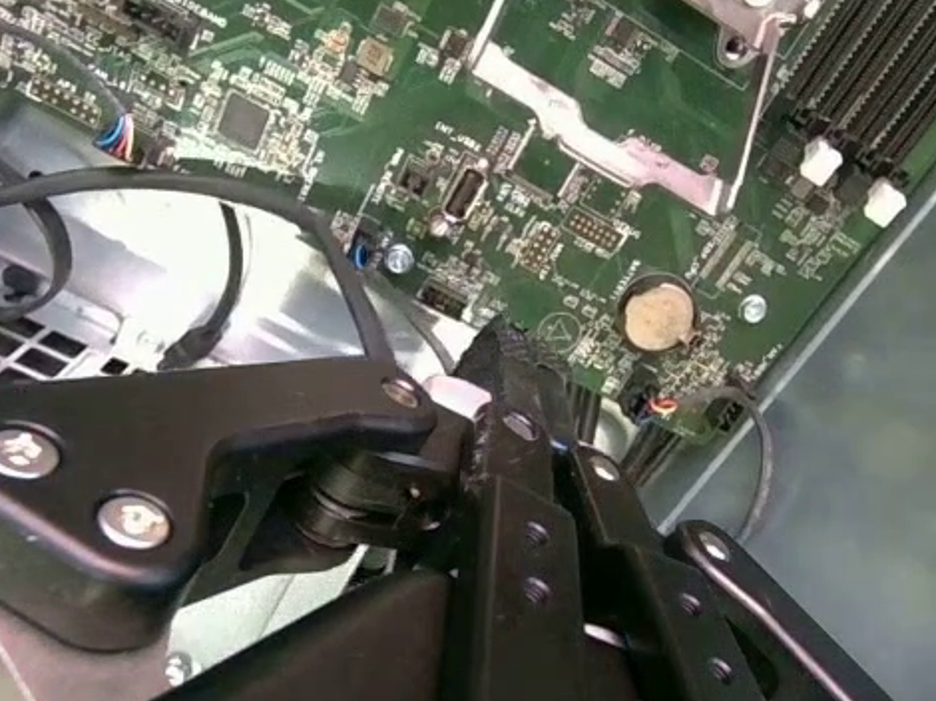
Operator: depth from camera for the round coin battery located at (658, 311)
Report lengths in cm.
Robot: Estimated at 21.8 centimeters.
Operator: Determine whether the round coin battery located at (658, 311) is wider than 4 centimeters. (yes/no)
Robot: no
